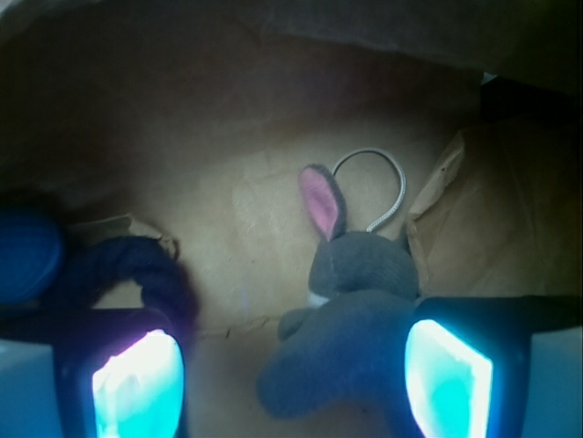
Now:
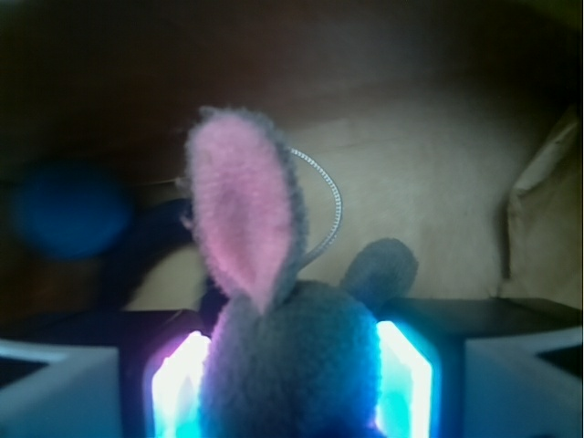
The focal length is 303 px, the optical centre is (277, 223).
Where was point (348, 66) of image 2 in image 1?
[256, 106]
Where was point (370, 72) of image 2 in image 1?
[278, 111]
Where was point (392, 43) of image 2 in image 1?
[293, 85]
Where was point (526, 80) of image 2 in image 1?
[424, 108]
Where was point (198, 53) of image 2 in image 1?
[113, 103]
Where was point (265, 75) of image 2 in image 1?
[181, 118]
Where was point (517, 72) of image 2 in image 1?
[415, 101]
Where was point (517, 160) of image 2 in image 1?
[416, 182]
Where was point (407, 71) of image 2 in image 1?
[312, 108]
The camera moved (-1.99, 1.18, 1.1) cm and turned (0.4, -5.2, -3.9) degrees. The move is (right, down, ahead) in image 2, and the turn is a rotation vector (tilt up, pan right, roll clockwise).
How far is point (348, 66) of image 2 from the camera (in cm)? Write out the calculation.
Match in image 1: (256, 106)
Lens distortion: small
With the camera's turn undone = (256, 106) rotated by (-0.4, 5.2, 3.9) degrees = (291, 108)
Disparity in x = 291 - 348 = -57 px
Pixels from centre = 291 - 277 = 14 px
Depth = (focal length × move right - pixels from centre × move ahead) / disparity = (303 × (-1.99) - 14 × 1.1) / (-57) = (-602.97 - 15.4) / (-57) = -618.37 / (-57) = 10.8 cm
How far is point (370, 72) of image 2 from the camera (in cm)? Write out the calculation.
Match in image 1: (278, 111)
Lens distortion: small
With the camera's turn undone = (278, 111) rotated by (-0.4, 5.2, 3.9) degrees = (313, 114)
Disparity in x = 313 - 370 = -57 px
Pixels from centre = 313 - 277 = 36 px
Depth = (focal length × move right - pixels from centre × move ahead) / disparity = (303 × (-1.99) - 36 × 1.1) / (-57) = (-602.97 - 39.6) / (-57) = -642.57 / (-57) = 11.3 cm
